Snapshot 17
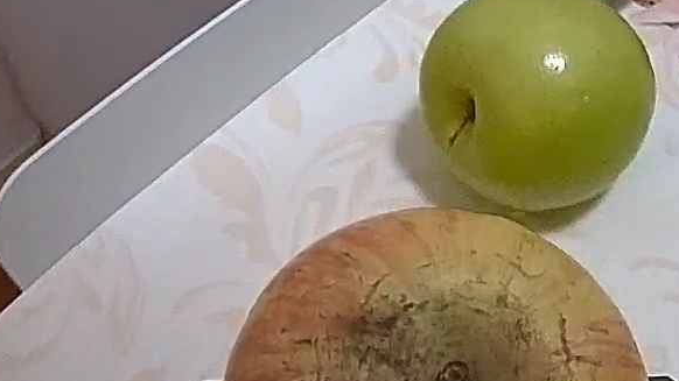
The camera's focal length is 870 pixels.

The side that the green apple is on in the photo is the right.
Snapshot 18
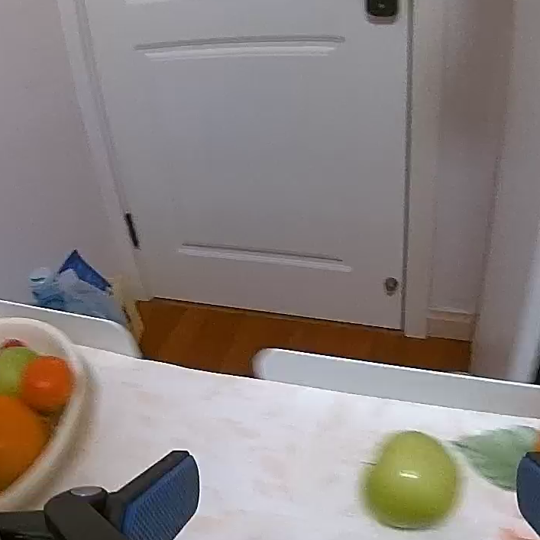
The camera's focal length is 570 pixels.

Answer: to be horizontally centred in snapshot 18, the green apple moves left.
